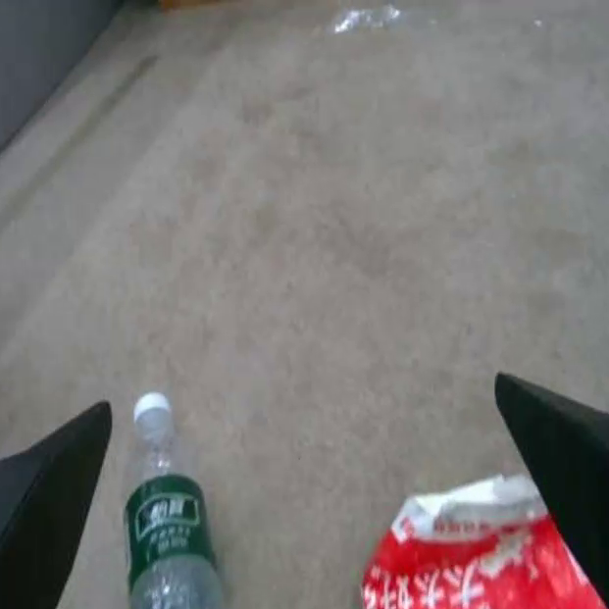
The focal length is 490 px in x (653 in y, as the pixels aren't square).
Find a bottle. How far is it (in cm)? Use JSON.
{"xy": [177, 596], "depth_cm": 28.8}
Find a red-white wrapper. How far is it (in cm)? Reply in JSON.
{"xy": [478, 596], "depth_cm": 29.1}
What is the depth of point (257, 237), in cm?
56.6
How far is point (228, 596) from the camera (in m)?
0.339
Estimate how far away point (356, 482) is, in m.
0.367
